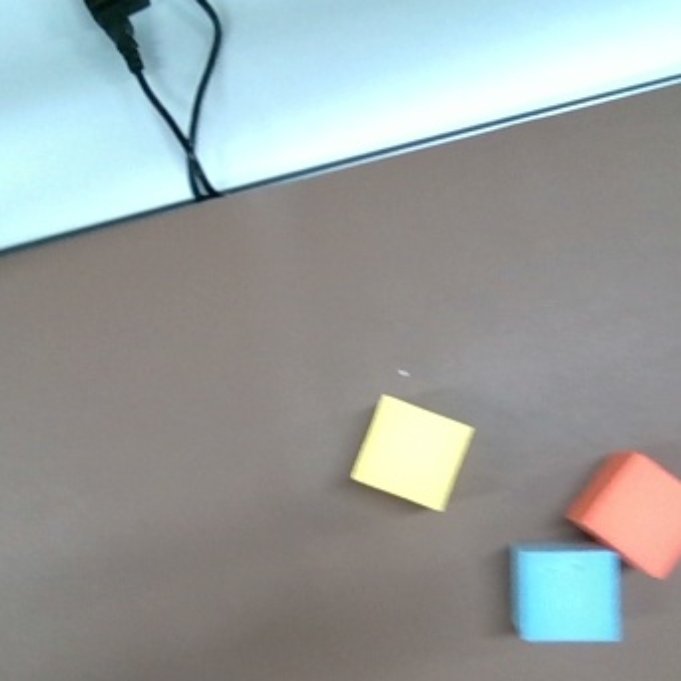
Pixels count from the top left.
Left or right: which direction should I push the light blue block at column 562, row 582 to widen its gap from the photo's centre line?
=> right
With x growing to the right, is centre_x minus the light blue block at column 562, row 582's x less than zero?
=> yes
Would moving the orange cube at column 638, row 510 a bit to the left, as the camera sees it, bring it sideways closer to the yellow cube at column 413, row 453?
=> yes
